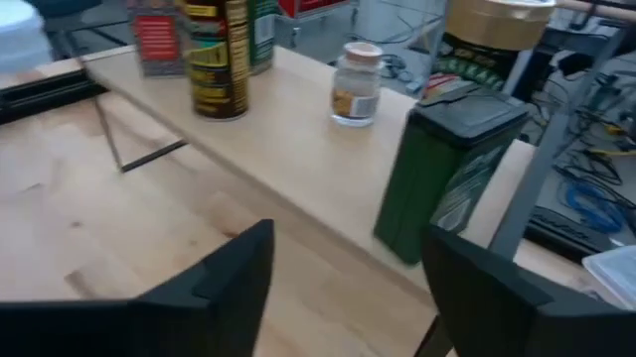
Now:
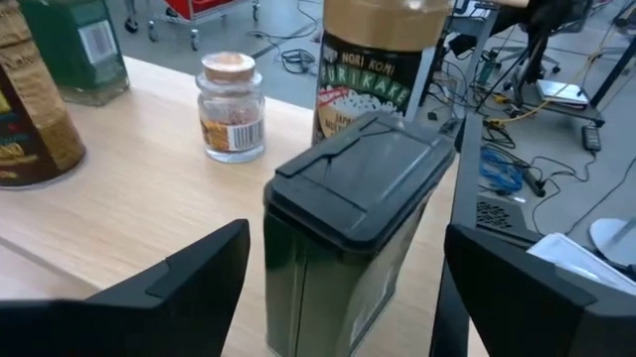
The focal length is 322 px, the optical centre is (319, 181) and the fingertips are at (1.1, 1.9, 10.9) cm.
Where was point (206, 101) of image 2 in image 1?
[341, 76]
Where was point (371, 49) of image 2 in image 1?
[480, 46]
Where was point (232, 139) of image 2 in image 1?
[354, 107]
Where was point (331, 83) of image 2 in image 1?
[442, 71]
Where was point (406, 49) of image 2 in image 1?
[508, 48]
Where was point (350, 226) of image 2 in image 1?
[458, 131]
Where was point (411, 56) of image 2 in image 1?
[510, 53]
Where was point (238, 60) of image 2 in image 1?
[371, 48]
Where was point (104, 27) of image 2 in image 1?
[269, 18]
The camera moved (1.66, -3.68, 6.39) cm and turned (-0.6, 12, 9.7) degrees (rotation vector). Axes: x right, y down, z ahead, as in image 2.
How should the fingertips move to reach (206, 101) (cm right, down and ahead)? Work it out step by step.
Same point in image 1: (341, 76)
Lens distortion: small
Without the rotation = (341, 76) rotated by (0.6, -12, -9.7) degrees = (255, 74)
Disparity in x = 255 − 206 = 49 px
Pixels from centre = 255 − 319 = -64 px
Depth = (focal length × move right − pixels from centre × move ahead) ÷ disparity = (322 × 1.66 − (-64) × 6.39) ÷ 49 = (534.52 − (-408.96)) ÷ 49 = 943.48 ÷ 49 = 19.3 cm
Right of the camera = (x − centre x) × depth ÷ focal length = (206 − 319) × 19.3 ÷ 322 = -6.8 cm
Down from the camera = (y − centre y) × depth ÷ focal length = (101 − 181) × 19.3 ÷ 322 = -4.8 cm
From the fingertips = (right, down, depth) − fingertips = (-6.8, -4.8, 19.3) − (1.1, 1.9, 10.9) = (-7.9, -6.7, 8.4) cm
Between the fingers? no
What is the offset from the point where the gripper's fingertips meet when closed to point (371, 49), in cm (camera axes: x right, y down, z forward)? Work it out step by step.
Same point in image 1: (480, 46)
Lens distortion: small
Without the rotation = (480, 46) rotated by (0.6, -12, -9.7) degrees = (381, 33)
Disparity in y = 33 − 49 = -16 px
Pixels from centre = 33 − 181 = -148 px
Depth = (focal length × move down − pixels from centre × move ahead) ÷ disparity = (322 × (-3.68) − (-148) × 6.39) ÷ (-16) = (-1184.96 − (-945.72)) ÷ (-16) = -239.24 ÷ (-16) = 15.0 cm
Right of the camera = (x − centre x) × depth ÷ focal length = (371 − 319) × 15.0 ÷ 322 = 2.4 cm
Down from the camera = (y − centre y) × depth ÷ focal length = (49 − 181) × 15.0 ÷ 322 = -6.1 cm
From the fingertips = (right, down, depth) − fingertips = (2.4, -6.1, 15.0) − (1.1, 1.9, 10.9) = (1.3, -8.0, 4.1) cm
Between the fingers? no
